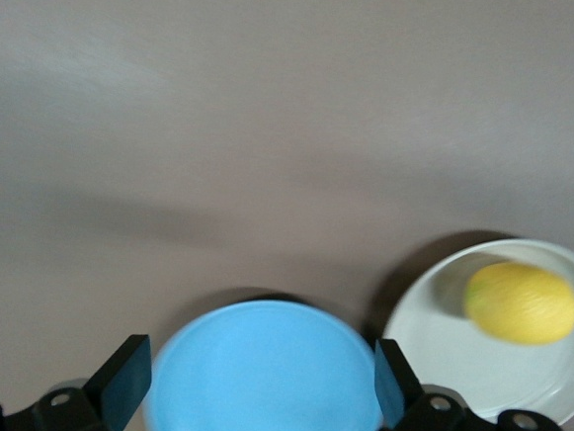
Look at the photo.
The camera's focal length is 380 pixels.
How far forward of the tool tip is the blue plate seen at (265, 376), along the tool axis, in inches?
6.3 in
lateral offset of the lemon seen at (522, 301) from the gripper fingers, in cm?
Right by 17.6 cm
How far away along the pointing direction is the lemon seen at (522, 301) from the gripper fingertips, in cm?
10.4 cm
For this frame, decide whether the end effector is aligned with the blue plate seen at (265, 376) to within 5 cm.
No
